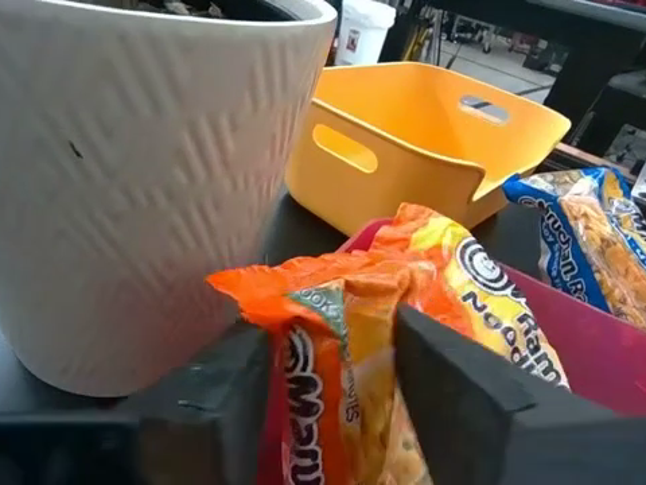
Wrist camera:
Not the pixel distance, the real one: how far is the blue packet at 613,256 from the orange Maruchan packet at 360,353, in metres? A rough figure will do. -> 0.20 metres
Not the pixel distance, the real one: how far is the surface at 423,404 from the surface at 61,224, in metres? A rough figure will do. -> 0.09 metres
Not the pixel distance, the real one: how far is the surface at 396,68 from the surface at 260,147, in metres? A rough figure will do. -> 0.30 metres
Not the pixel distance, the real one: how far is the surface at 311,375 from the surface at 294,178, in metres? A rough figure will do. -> 0.22 metres
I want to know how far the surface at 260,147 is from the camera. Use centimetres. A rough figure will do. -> 12 centimetres
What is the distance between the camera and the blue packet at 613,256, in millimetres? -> 237 millimetres
